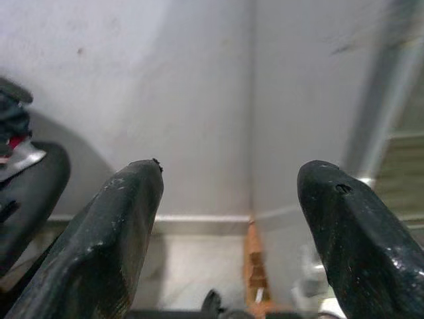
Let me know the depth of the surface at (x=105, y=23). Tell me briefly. I'd estimate 583 mm.
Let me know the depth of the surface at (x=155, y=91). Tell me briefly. I'd estimate 671 mm.
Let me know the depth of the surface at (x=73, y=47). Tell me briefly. I'd estimate 614 mm.
